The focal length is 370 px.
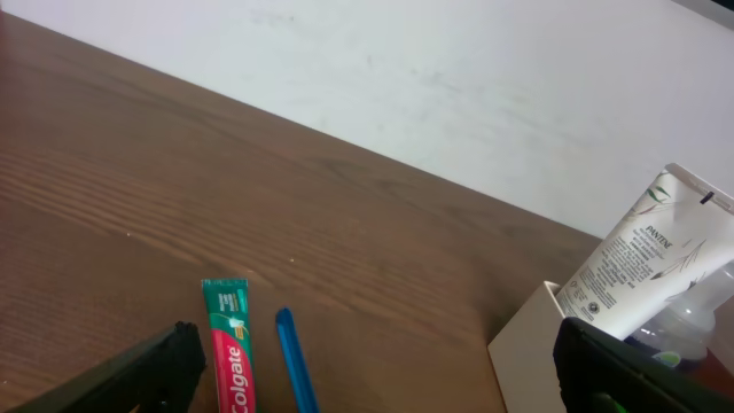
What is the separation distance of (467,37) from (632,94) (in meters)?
0.27

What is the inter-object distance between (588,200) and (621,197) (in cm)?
5.4

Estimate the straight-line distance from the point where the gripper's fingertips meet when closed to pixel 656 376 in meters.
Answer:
0.06

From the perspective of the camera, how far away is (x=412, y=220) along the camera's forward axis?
489mm

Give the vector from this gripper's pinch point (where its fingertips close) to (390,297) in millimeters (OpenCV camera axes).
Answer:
(17, 53, 262)

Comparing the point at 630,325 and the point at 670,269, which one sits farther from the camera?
the point at 630,325

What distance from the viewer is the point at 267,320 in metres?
0.28

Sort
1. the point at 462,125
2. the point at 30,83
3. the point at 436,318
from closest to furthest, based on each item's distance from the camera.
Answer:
the point at 436,318 < the point at 30,83 < the point at 462,125

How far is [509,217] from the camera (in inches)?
24.19

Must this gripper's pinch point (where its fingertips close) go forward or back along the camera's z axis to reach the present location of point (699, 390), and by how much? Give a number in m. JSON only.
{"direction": "back", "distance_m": 0.035}

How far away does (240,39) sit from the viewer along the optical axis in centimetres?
53.1

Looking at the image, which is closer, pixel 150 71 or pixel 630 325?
pixel 630 325

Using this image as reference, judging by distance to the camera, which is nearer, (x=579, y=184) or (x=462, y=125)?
(x=462, y=125)

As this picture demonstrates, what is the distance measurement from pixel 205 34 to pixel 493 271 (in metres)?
0.51

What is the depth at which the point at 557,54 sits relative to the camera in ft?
1.72

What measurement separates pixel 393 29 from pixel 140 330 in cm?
46.4

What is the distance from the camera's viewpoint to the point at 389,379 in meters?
0.28

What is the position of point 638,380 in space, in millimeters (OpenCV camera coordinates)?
(48, 31, 67)

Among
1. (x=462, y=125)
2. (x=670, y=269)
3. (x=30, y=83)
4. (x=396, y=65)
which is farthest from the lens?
(x=462, y=125)

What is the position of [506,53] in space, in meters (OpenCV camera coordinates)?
(0.188, -0.219, 0.525)

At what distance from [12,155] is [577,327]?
433 millimetres

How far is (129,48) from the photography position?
1.786 ft

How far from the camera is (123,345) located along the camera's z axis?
0.753ft

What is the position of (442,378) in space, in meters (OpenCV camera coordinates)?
(0.056, 0.140, 0.304)

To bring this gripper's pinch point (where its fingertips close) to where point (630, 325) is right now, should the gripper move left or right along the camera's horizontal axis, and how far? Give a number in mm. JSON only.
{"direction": "right", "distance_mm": 174}

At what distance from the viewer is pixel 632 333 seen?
0.926ft

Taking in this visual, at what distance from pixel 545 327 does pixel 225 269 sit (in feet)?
0.85
